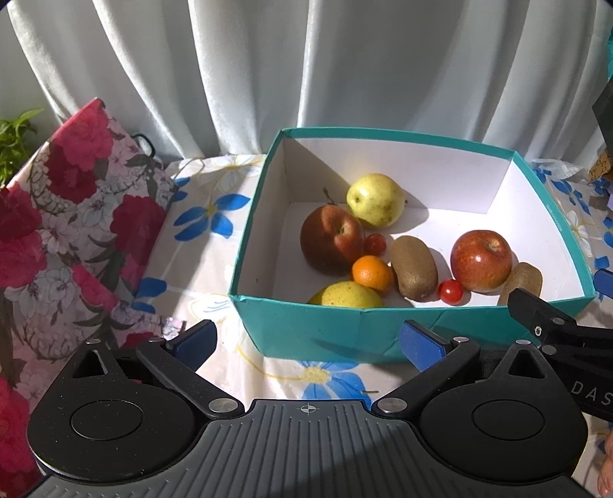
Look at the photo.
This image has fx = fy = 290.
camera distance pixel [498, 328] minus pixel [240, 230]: -0.17 meters
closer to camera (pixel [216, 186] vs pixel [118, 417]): pixel [118, 417]
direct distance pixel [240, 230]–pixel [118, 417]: 0.30 meters
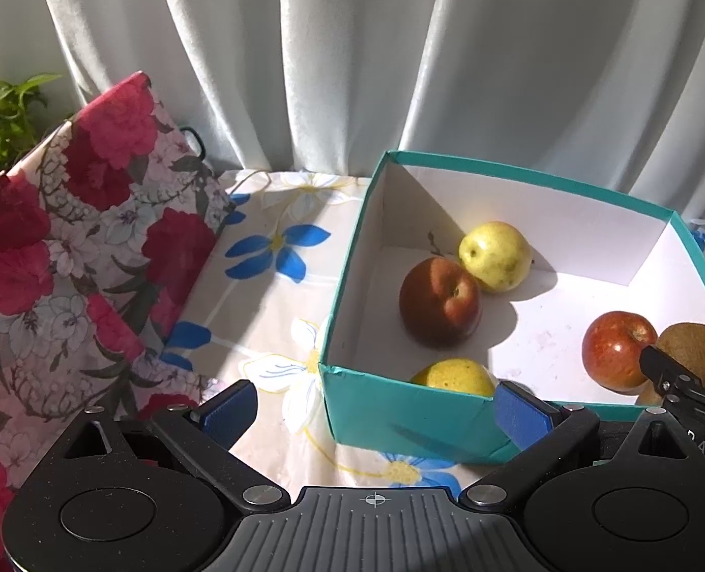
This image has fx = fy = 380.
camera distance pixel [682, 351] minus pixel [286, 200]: -0.28 meters
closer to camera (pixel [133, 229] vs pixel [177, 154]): pixel [133, 229]
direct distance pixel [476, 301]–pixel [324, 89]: 0.27 meters
